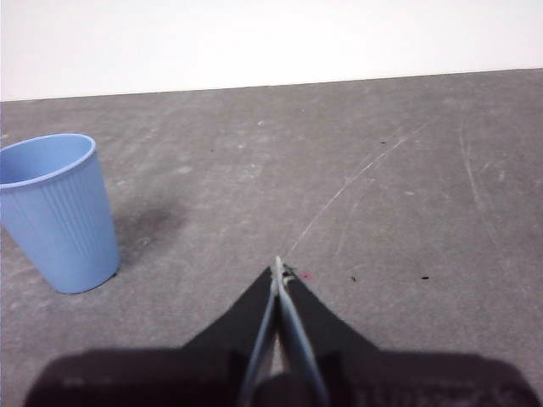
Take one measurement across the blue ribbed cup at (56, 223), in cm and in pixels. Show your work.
True size ~ 12.3 cm
Endpoints: (38, 138), (72, 292)
Size in the image = sqrt((72 - 38)**2 + (292 - 138)**2) = 158 px
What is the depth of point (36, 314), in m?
0.290
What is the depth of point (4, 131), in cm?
63.8
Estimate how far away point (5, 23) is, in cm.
70.4
